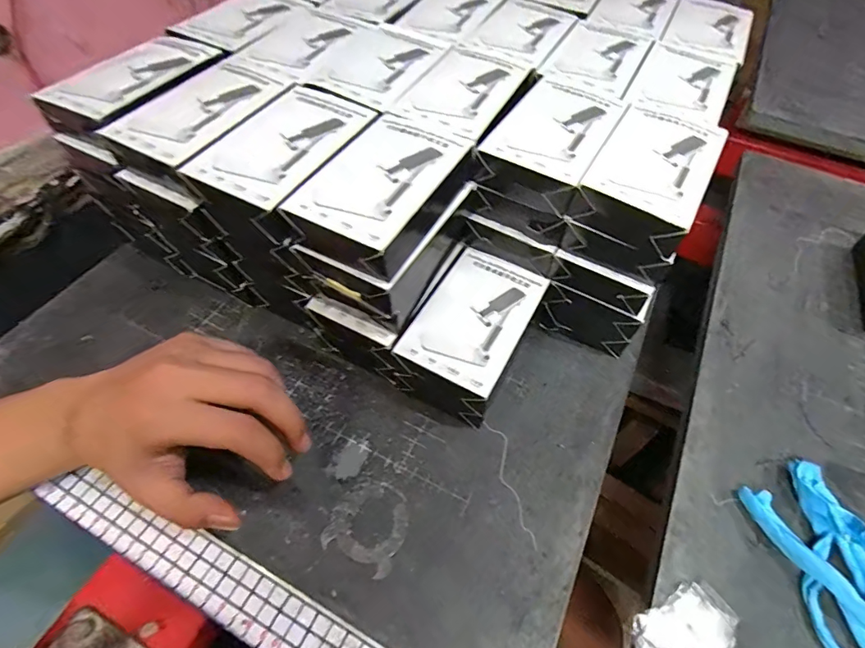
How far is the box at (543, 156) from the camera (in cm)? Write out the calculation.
Endpoints: (575, 89), (511, 198)
Actual size: about 9.0 cm
Apparent size = sqrt((575 - 511)^2 + (198 - 89)^2) = 126 px
Focal length: about 460 px
Depth = focal length * actual size / apparent size = 460 * 9.0 / 126 = 32.9 cm
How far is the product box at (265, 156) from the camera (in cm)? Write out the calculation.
Endpoints: (207, 202), (349, 101)
Actual size: about 11.4 cm
Apparent size = sqrt((349 - 207)^2 + (202 - 101)^2) = 174 px
Depth = focal length * actual size / apparent size = 460 * 11.4 / 174 = 30.1 cm
